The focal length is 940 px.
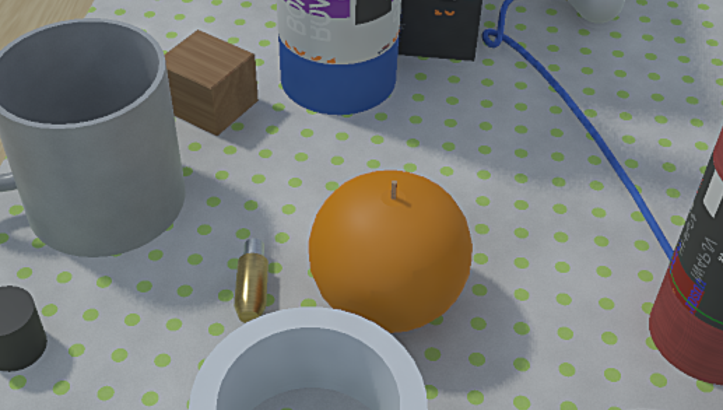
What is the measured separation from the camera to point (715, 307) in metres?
0.42

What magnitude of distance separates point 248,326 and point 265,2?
327 millimetres

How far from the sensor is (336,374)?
1.444 feet

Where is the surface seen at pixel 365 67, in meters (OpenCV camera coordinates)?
(0.003, -0.083, 0.567)

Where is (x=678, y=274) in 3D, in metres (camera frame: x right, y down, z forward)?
(0.146, 0.032, 0.438)

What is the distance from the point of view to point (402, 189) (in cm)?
44.1

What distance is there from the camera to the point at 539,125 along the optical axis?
0.59 m

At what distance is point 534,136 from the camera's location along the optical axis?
579mm

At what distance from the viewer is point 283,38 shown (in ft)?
1.87

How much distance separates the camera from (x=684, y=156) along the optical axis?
22.43 inches

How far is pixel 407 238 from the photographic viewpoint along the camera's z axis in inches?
16.76

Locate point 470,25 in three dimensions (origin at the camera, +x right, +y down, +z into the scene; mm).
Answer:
(71, -116, 609)

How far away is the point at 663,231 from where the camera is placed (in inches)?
20.72
